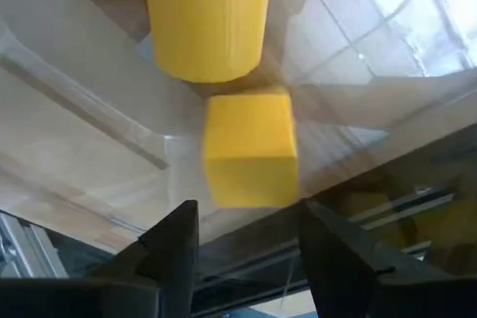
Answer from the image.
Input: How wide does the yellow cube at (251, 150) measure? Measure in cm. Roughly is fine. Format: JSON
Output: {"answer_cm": 3}
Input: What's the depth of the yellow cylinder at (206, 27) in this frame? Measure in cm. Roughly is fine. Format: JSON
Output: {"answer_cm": 8}
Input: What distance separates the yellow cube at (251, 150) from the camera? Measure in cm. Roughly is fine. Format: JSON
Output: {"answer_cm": 10}
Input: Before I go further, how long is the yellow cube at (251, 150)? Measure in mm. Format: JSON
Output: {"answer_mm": 43}
